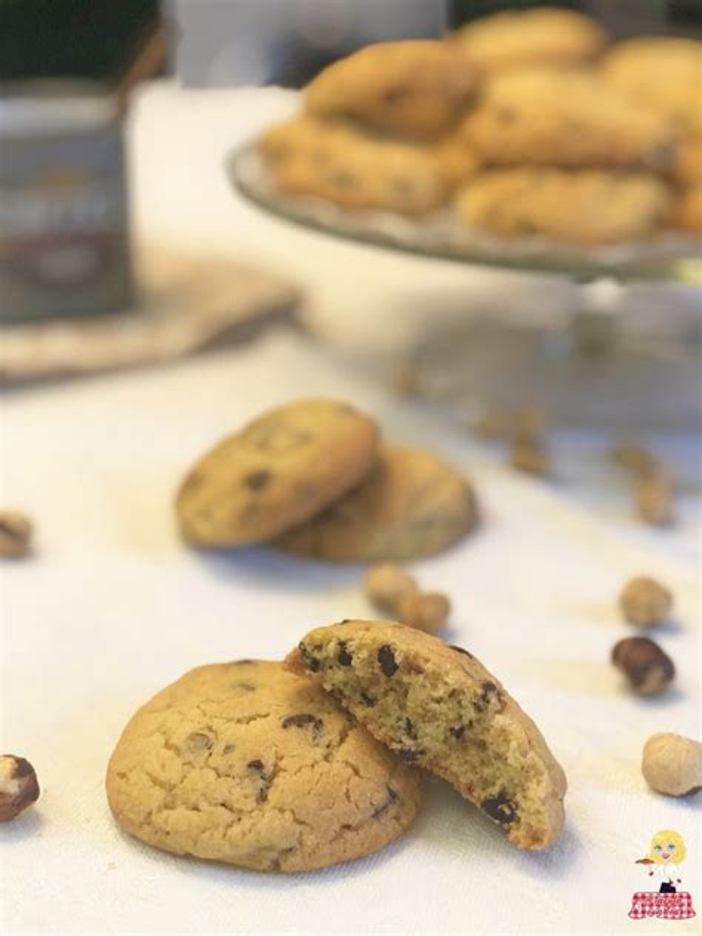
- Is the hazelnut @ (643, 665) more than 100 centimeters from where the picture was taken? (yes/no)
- no
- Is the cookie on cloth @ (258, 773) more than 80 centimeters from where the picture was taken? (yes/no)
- no
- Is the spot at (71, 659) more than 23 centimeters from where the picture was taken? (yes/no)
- yes
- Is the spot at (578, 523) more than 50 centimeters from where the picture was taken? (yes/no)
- yes
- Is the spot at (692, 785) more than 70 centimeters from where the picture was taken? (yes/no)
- no
